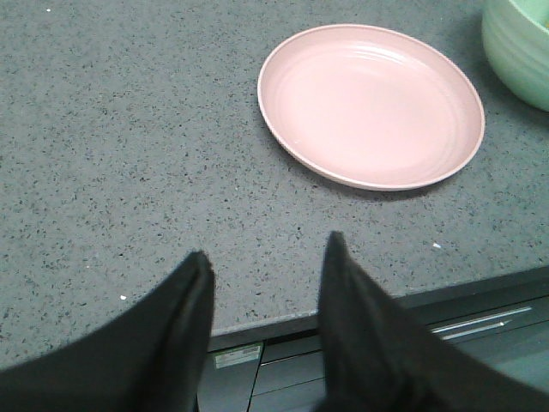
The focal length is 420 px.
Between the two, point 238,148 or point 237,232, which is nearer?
point 237,232

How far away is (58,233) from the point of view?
0.981 feet

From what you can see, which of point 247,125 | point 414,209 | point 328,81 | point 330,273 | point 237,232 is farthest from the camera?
point 328,81

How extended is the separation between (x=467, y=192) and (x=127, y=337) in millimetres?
331

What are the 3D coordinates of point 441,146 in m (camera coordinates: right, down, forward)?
(0.144, -0.035, 0.366)

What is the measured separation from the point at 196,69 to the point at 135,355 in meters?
0.368

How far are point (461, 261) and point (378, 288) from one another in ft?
0.805

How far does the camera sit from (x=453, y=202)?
1.121 ft

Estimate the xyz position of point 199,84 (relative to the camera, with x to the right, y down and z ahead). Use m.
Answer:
(-0.071, -0.096, 0.395)

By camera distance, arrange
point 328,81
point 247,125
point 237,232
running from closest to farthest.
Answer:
point 237,232 → point 247,125 → point 328,81

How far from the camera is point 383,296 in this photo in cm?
9.2

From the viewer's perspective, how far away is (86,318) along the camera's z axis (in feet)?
0.879

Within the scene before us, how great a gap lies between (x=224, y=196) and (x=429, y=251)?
16.0 centimetres

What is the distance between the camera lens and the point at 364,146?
363mm

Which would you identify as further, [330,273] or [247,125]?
[247,125]

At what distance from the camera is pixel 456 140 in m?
0.365

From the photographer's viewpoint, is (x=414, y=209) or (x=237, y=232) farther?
(x=414, y=209)

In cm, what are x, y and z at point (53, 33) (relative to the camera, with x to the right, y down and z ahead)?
(-21.8, -15.1, 41.8)

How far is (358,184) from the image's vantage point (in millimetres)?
315

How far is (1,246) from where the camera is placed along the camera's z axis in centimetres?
29.0

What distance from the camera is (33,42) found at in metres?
0.410

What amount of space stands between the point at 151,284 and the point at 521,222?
28.5cm

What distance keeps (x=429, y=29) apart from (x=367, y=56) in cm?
10.3
